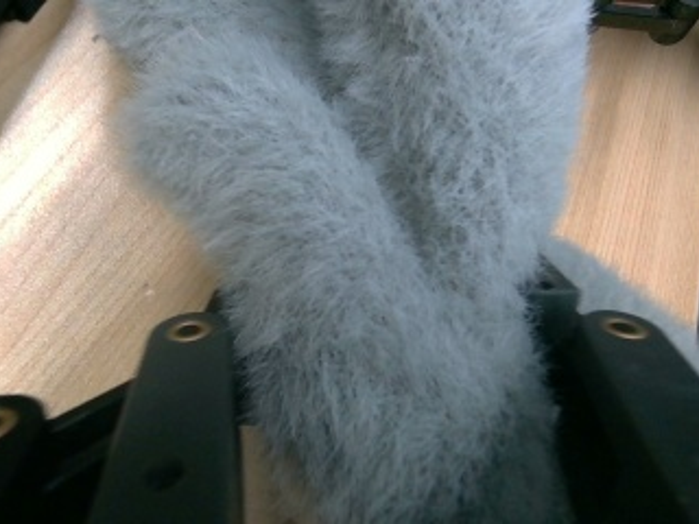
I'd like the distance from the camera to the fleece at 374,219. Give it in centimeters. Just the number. 7.6
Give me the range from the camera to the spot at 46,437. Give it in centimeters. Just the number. 5.7
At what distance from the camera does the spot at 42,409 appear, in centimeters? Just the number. 5.9
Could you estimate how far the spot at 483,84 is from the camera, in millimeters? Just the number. 75
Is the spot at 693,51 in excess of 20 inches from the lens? No.
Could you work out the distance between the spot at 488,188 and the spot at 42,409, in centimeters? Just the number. 7.0
